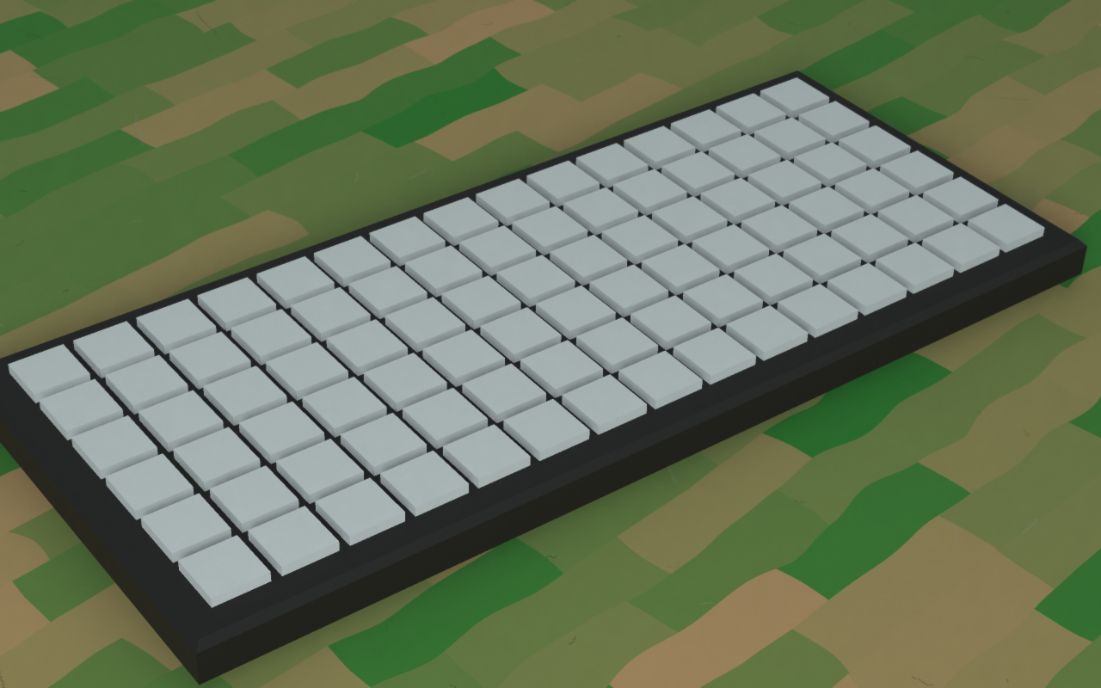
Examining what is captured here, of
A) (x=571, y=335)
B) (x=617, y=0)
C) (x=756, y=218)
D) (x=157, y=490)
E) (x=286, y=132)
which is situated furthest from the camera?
(x=617, y=0)

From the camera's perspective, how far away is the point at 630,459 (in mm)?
543

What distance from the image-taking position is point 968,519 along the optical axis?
0.544 m

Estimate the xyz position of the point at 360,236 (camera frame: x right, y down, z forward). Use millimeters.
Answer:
(-56, -32, 614)

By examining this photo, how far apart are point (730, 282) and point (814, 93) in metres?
0.117

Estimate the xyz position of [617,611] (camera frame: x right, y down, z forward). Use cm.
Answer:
(1.6, 6.6, 51.2)

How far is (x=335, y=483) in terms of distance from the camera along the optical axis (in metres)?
0.523

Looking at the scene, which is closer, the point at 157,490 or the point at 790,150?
the point at 157,490

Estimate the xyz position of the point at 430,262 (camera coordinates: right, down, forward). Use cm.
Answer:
(-3.5, -2.3, 60.3)

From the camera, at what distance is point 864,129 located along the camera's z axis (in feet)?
2.217

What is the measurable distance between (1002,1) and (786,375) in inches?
10.85

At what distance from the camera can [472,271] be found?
60.0 cm

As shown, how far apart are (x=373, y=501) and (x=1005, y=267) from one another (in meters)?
0.211

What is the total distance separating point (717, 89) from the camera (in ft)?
2.378

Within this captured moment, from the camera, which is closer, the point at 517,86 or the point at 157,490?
the point at 157,490

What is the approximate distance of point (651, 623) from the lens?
509mm

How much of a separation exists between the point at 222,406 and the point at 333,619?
0.074 metres

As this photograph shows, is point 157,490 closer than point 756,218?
Yes

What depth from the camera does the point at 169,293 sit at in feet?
2.026

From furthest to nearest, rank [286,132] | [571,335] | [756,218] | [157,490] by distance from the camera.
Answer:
[286,132] → [756,218] → [571,335] → [157,490]

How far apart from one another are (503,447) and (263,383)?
6.9 cm

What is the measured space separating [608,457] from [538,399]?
0.027 meters

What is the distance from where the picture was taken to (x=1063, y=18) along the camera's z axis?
774 mm
